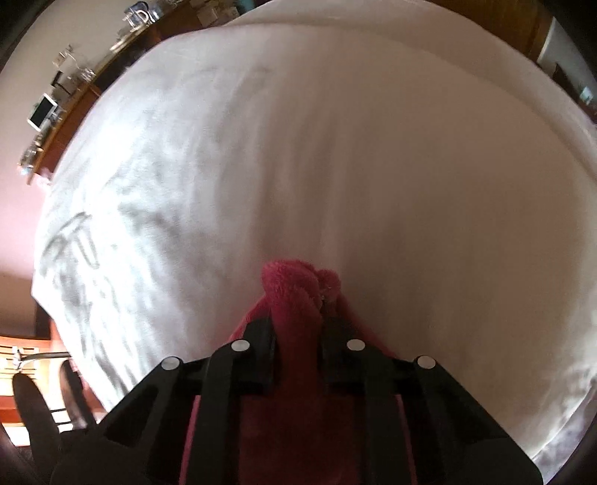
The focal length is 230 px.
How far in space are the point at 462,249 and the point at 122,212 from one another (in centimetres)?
45.9

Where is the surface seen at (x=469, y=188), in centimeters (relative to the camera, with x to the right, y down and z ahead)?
(18.0, -5.8, 18.7)

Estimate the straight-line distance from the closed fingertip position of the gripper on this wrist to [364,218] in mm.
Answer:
113

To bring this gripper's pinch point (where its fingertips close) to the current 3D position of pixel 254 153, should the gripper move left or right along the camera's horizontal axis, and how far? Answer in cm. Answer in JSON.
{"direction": "left", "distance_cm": 4.9}

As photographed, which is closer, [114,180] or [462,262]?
[462,262]

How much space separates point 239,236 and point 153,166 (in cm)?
19.7

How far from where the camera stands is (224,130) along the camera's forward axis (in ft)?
0.84

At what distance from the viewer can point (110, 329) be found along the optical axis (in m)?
0.28

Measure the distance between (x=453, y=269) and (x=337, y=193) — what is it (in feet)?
0.45

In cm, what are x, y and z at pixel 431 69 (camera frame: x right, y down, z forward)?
(19.1, -24.8, 21.5)

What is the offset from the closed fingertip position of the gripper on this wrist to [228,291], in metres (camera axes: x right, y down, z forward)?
(-0.076, 0.015, 0.113)

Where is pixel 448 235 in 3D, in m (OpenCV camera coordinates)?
(0.145, -0.009, 0.188)

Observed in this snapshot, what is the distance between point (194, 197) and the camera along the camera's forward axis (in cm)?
26.2

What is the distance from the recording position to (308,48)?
0.26m

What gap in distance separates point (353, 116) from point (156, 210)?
28.0 cm

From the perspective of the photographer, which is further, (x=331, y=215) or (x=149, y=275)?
(x=149, y=275)

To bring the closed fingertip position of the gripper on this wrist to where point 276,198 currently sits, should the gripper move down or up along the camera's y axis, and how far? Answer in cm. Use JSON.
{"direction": "up", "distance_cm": 8.2}

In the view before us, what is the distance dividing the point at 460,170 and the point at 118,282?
1.597 feet

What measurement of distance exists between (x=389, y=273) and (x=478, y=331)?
0.399 feet

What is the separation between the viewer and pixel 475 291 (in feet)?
0.57

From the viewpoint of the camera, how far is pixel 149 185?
28.4 cm

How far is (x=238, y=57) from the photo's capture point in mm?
281

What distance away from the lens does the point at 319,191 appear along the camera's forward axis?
0.708ft

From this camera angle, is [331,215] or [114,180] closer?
[331,215]

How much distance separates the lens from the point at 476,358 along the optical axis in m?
0.16
